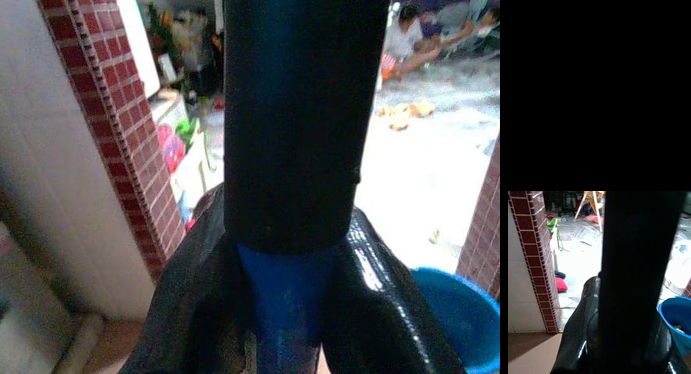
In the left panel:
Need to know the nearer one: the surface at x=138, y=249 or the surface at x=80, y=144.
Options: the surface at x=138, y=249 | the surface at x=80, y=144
the surface at x=80, y=144

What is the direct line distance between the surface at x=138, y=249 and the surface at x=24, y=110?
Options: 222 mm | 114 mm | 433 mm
433 mm

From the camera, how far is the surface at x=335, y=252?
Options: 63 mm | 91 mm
63 mm

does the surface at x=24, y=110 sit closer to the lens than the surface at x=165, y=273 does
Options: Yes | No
No

